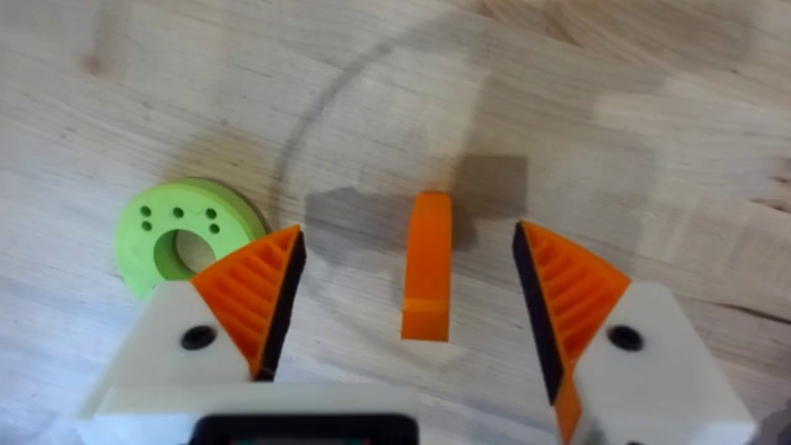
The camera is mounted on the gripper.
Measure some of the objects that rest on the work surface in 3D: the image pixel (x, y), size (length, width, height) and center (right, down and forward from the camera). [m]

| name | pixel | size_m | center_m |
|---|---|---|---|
| green plastic ring | [146, 256] | [0.088, 0.053, 0.020] | [-0.125, 0.003, 0.266] |

